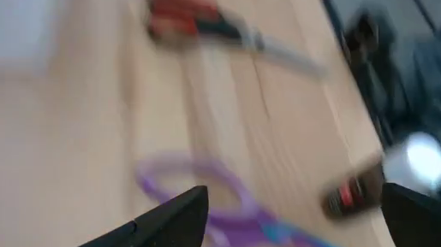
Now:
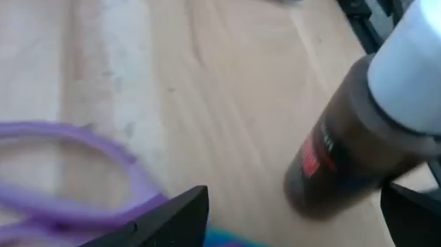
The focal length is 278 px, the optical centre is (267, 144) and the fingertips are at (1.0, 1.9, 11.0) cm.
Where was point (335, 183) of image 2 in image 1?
[357, 206]
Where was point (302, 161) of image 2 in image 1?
[339, 191]
